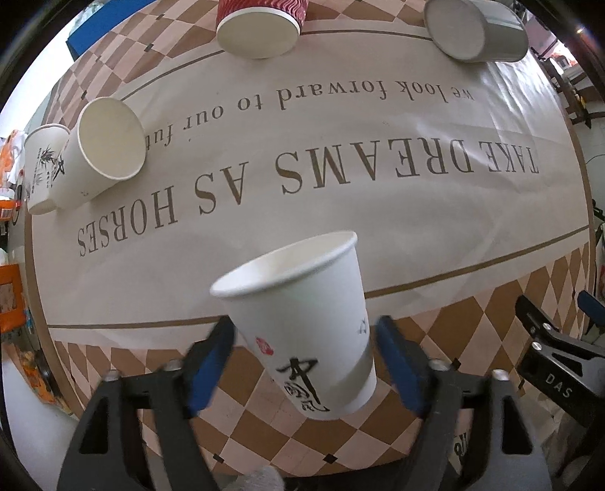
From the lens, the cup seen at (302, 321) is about 8 centimeters away.
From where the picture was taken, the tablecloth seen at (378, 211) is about 14 centimeters away.
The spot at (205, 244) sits 15 centimeters from the camera.
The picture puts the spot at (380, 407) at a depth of 16 centimeters.
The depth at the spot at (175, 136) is 14 centimeters.
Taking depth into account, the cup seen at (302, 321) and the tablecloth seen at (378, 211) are 10 centimeters apart.
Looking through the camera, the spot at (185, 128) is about 14 centimeters away.
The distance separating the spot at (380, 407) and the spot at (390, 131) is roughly 22 centimeters.
